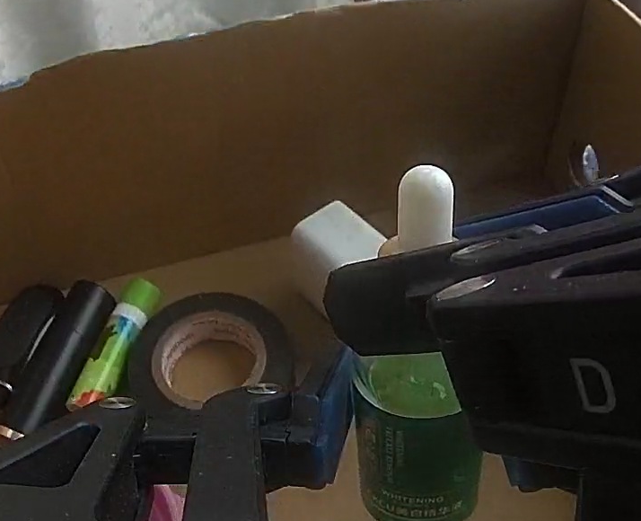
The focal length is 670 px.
From where the picture was taken, the point at (486,78) is about 28.5 centimeters away.
Of the point at (246,13) and the point at (282,313), the camera is farther from the point at (246,13).
The point at (364,121) sits 28.5 centimeters from the camera.
Measured from the camera, the point at (142,189) is 27.7 centimeters away.
